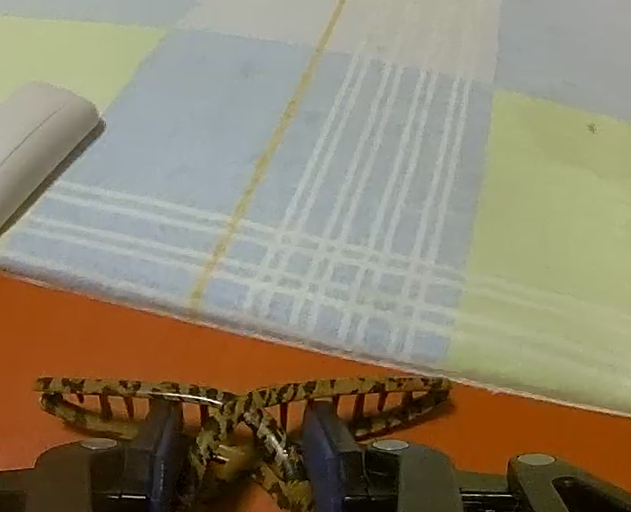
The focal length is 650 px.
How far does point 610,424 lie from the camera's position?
18.0cm

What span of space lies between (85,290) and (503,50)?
20.7 cm

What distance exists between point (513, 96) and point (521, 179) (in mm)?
48

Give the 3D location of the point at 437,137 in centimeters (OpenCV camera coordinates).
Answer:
(4.7, -4.5, 24.8)

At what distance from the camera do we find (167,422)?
0.119 meters

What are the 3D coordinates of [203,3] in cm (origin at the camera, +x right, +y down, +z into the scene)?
(-5.3, -12.3, 30.5)

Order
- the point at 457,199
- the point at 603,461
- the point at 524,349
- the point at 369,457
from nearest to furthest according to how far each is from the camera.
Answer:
the point at 369,457 < the point at 603,461 < the point at 524,349 < the point at 457,199

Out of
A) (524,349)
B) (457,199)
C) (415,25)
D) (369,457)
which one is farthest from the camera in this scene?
(415,25)

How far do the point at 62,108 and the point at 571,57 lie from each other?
22.3 cm

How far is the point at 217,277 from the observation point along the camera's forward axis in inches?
8.17

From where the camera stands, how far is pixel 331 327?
7.78 inches

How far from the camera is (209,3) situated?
0.304 meters

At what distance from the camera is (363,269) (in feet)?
0.691

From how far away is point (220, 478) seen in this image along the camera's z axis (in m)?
0.137

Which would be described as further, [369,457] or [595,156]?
[595,156]

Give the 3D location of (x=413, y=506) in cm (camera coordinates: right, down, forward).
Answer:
(1.3, 3.1, 8.0)

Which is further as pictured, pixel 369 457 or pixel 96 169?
pixel 96 169

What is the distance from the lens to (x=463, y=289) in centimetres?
20.7

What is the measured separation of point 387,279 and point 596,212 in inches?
3.37

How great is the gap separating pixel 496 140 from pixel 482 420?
11.5 centimetres

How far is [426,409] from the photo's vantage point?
17.6 cm

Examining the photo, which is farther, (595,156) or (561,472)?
(595,156)
